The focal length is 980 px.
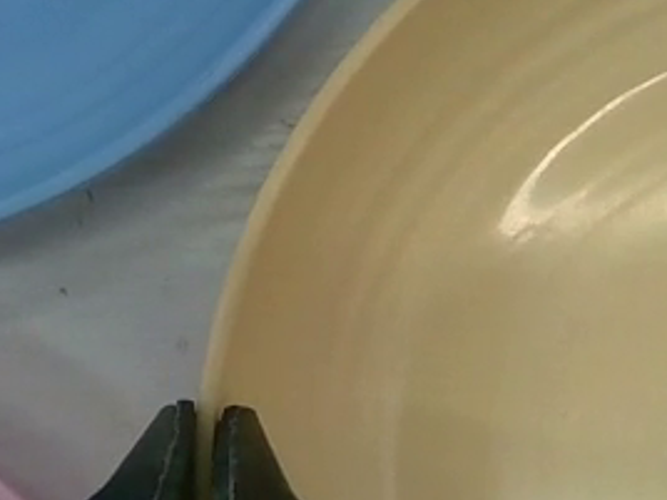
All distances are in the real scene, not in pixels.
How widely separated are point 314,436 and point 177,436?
0.036m

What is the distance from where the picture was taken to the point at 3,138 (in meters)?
0.165

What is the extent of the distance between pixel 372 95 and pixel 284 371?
4.5 cm

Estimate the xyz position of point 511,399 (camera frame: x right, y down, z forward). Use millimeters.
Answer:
(29, 25, 162)

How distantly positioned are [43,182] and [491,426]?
82 millimetres

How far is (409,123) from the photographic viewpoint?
0.155 m

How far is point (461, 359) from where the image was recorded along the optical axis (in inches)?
6.39

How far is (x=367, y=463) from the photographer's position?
6.30 inches

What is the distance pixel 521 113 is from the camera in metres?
0.159

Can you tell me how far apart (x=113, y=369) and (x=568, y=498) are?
3.15 inches

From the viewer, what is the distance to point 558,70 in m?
0.158

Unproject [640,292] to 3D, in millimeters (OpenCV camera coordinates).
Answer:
(49, 7, 161)

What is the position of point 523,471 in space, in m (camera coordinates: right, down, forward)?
(0.031, 0.037, 0.161)

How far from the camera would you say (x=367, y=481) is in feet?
0.523

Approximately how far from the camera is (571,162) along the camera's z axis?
16.2cm

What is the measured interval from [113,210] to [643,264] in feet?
0.292

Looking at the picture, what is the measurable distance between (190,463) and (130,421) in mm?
52

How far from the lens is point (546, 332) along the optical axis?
16.2cm
